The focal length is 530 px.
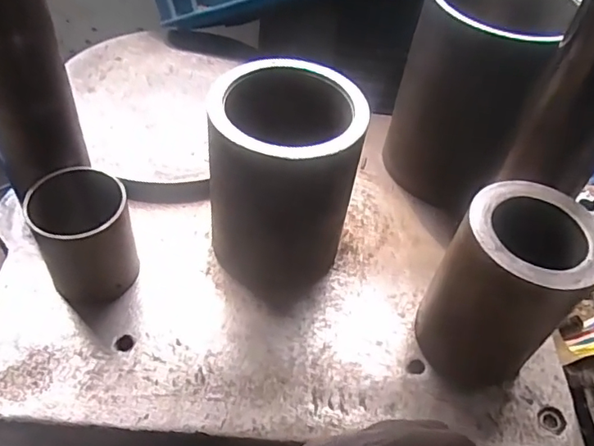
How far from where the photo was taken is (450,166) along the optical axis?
1.636 ft

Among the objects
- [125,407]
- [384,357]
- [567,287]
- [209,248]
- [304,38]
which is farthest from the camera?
[304,38]

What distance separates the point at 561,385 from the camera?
416 millimetres

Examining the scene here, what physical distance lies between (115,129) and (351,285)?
0.278 meters

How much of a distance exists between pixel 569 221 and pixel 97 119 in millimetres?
433

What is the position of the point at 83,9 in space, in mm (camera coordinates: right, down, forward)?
(-382, -381, 949)

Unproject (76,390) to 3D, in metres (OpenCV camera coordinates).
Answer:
(-0.157, 0.120, 0.379)

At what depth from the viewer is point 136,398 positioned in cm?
37.8

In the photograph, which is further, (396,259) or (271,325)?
(396,259)

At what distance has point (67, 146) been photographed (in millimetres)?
418

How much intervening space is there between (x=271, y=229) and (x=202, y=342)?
0.368 feet

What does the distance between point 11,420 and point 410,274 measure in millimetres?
328

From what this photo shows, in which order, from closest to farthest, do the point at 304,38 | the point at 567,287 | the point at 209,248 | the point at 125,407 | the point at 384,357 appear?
the point at 567,287 → the point at 125,407 → the point at 384,357 → the point at 209,248 → the point at 304,38

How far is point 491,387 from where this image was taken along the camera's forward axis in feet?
1.340

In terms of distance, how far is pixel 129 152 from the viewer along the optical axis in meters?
0.510

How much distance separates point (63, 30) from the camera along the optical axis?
95.2 cm

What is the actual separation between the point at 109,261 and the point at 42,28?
0.170 m

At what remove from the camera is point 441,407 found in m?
0.396

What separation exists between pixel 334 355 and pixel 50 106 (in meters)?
0.283

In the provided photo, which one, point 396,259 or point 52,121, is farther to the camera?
point 396,259

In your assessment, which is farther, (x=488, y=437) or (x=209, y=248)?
(x=209, y=248)

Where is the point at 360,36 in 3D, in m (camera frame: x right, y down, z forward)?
(0.083, -0.245, 0.703)

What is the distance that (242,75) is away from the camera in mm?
389
